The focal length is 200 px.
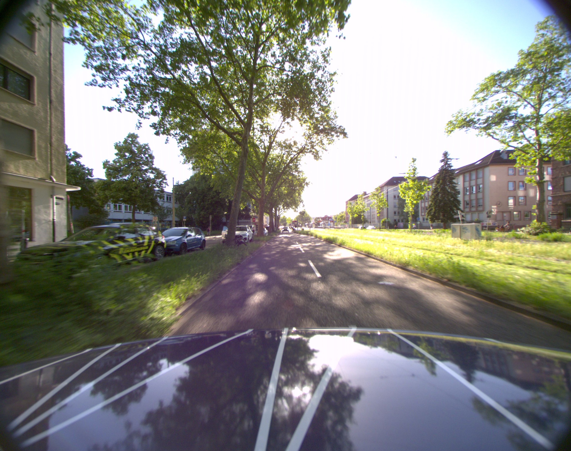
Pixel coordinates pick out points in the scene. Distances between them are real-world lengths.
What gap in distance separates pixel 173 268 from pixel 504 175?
64.4 metres

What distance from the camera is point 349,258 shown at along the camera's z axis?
32.0 feet

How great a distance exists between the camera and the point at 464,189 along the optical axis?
49.7 meters

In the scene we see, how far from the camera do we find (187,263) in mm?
7640

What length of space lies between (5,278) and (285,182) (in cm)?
4235

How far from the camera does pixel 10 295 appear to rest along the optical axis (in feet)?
7.31

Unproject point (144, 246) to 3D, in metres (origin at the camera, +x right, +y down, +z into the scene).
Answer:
(-5.31, 0.69, 7.48)

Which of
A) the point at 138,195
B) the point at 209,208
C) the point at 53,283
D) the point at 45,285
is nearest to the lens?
the point at 45,285

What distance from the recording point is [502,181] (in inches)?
1718

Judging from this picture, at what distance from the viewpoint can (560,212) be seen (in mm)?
29011

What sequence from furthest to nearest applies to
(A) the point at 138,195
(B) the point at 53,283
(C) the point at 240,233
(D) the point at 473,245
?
(A) the point at 138,195, (C) the point at 240,233, (D) the point at 473,245, (B) the point at 53,283

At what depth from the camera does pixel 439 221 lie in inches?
1933

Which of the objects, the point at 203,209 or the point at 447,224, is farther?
the point at 447,224

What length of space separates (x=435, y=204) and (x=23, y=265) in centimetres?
5828

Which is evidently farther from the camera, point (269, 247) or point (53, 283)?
point (269, 247)

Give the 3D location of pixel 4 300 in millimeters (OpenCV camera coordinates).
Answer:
(-3034, 786, 2155)

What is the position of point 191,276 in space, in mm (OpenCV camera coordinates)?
(-2636, 1331, 5536)

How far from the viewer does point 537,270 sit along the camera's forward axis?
6095mm

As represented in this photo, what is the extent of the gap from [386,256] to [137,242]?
9.63 meters

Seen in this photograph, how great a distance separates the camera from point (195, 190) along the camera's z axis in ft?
135

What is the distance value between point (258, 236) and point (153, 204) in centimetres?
1650

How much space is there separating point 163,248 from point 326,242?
45.2ft

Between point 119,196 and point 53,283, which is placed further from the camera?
point 119,196
